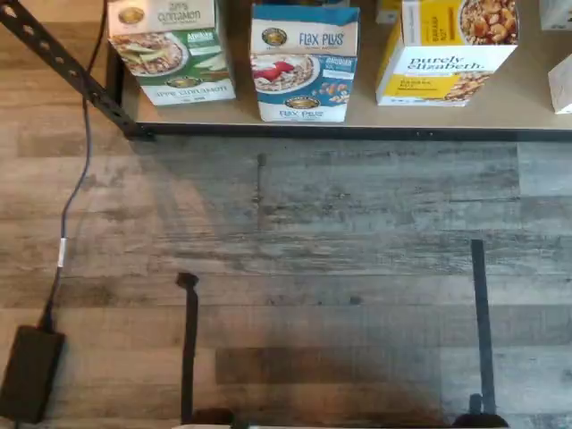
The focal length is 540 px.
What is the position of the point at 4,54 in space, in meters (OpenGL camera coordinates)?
(-0.498, 0.291, -0.931)

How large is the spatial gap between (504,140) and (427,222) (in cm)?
18.5

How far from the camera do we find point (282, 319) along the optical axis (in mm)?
858

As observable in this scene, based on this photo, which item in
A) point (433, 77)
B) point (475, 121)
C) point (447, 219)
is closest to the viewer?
point (433, 77)

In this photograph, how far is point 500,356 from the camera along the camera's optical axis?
2.758 ft

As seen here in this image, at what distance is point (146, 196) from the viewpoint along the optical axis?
0.89 metres

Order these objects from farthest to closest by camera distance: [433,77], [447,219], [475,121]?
[447,219] → [475,121] → [433,77]

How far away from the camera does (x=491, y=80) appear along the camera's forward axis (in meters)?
0.83

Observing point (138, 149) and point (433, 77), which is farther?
point (138, 149)

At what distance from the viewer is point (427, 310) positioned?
2.799ft

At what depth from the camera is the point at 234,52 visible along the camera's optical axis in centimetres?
83.5

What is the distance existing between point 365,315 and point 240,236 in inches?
9.32

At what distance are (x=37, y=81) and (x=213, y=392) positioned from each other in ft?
1.96

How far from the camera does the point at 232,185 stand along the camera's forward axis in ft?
2.91

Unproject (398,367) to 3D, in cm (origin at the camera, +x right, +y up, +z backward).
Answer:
(16.3, -22.3, -84.2)

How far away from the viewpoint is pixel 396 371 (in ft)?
2.76

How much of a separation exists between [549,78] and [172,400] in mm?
761

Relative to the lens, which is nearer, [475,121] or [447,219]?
[475,121]

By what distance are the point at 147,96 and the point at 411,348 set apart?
0.56 meters

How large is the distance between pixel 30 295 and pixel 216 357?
0.32 meters

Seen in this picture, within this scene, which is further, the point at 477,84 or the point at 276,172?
the point at 276,172

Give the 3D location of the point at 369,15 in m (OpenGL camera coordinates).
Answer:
(0.119, 0.325, -0.846)

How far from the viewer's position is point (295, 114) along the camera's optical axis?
2.543ft
